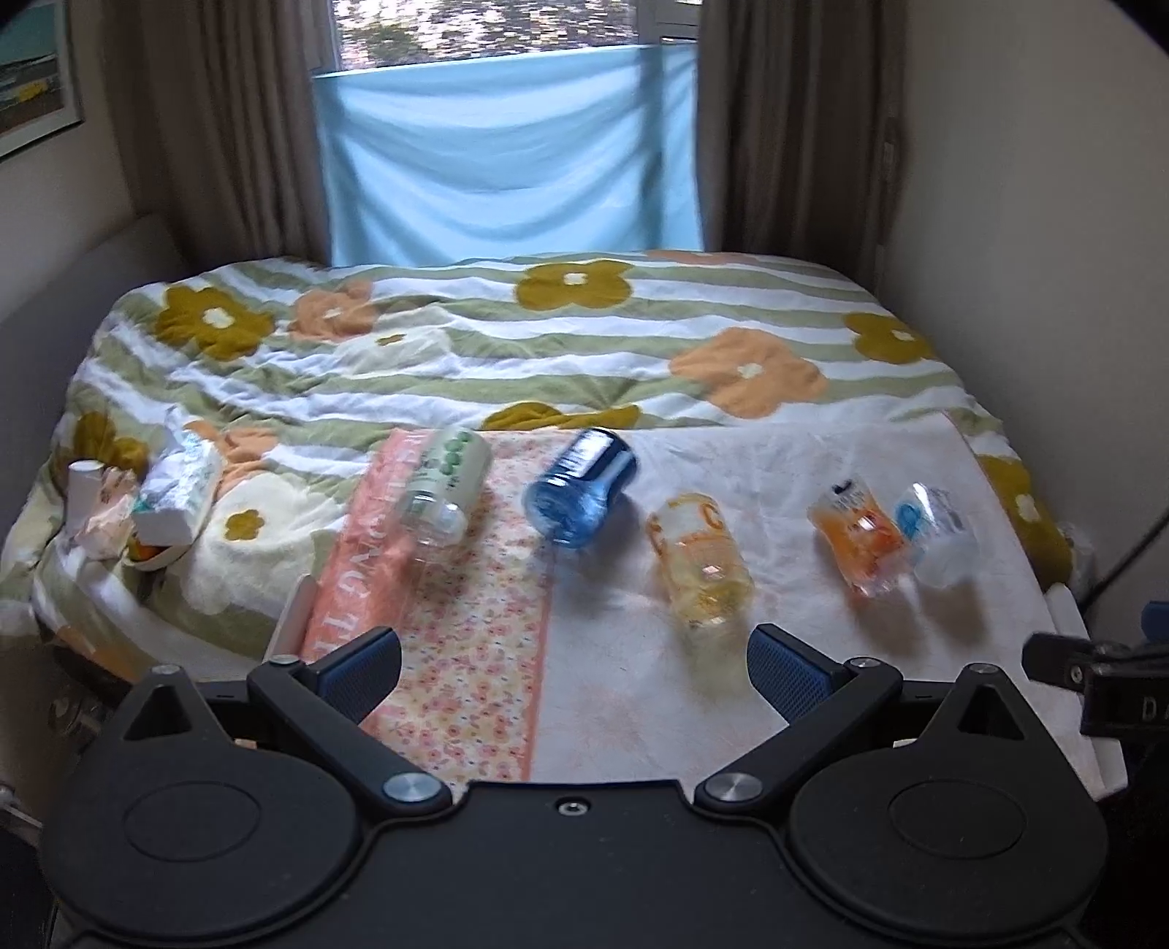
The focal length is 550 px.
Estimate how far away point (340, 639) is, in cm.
37.8
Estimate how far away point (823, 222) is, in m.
1.303
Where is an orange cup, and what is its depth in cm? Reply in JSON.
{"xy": [863, 536], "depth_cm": 36.7}
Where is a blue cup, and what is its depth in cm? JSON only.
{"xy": [581, 488], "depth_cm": 40.7}
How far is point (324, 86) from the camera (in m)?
1.091
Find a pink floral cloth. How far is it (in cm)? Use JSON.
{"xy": [468, 650], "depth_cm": 38.0}
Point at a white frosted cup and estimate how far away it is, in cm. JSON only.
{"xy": [939, 536], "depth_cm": 35.8}
